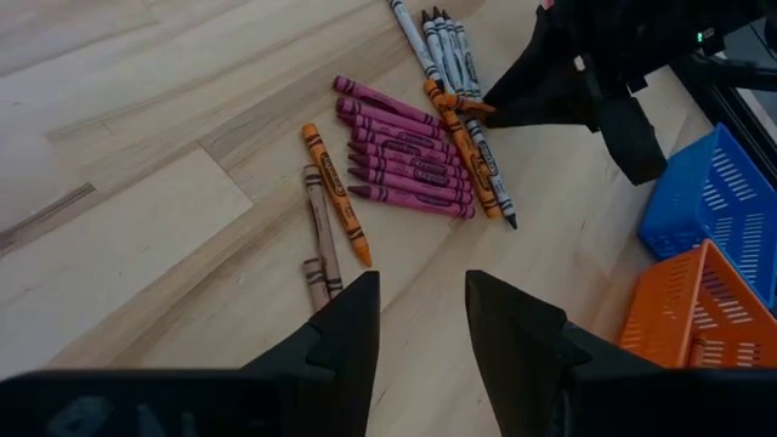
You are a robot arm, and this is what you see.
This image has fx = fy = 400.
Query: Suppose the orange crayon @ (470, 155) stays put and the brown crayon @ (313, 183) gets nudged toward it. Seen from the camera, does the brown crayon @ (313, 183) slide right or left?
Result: right
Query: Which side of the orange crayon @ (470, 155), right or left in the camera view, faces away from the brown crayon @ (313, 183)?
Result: right
